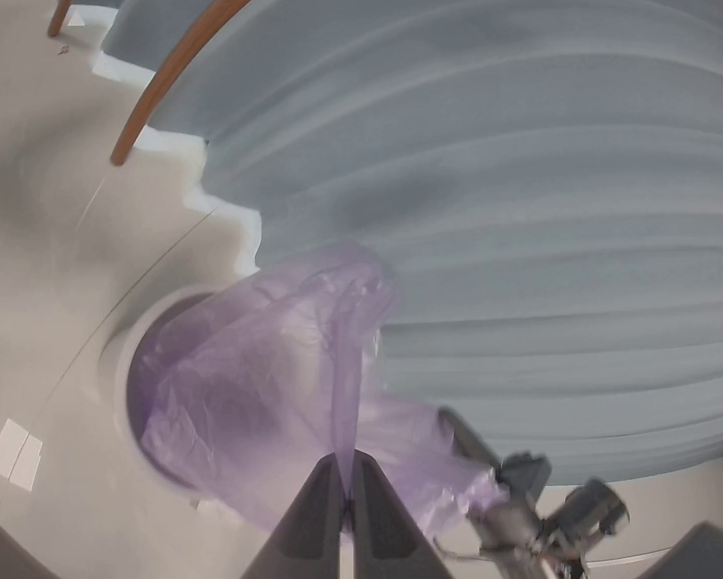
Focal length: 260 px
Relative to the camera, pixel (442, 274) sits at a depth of 20 inches.
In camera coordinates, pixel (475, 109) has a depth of 12 inches.
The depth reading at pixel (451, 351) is 25 inches.
